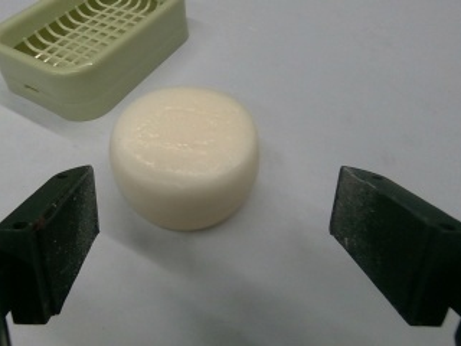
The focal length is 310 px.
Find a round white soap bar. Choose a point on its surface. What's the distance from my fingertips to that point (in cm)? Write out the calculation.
Where the fingertips would meet: pixel (213, 191), depth ≈ 11.2 cm
Round white soap bar: pixel (185, 144), depth ≈ 12.7 cm
Forward = object depth - fingertip depth = 12.7 - 11.2 = 1.5 cm
Right of the fingertips ≈ -1.0 cm
Down from the fingertips ≈ -1.8 cm
Straight-line distance = √(forward² + right² + down²) = √(1.5² + (-1.0)² + (-1.8)²) = 2.5 cm
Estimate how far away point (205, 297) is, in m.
0.128
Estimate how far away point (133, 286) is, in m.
0.132
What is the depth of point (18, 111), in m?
0.196
